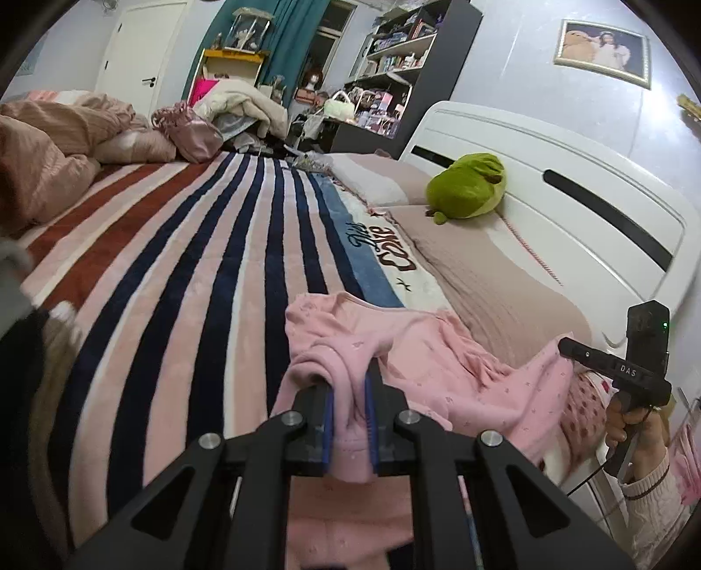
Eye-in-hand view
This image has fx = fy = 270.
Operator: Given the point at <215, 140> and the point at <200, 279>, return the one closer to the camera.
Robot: point at <200, 279>
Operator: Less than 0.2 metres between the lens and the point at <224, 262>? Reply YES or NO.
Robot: NO
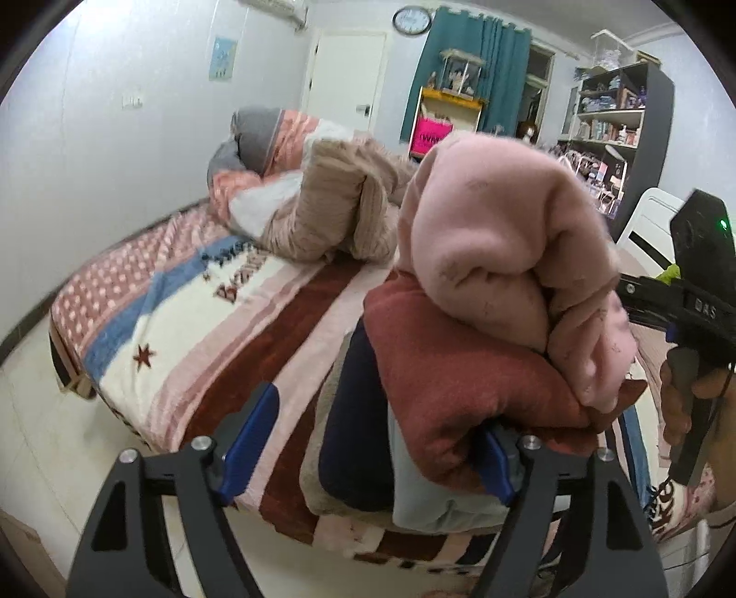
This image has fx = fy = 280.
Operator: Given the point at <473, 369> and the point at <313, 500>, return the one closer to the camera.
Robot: point at <473, 369>
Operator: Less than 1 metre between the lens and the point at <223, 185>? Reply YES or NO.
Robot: YES
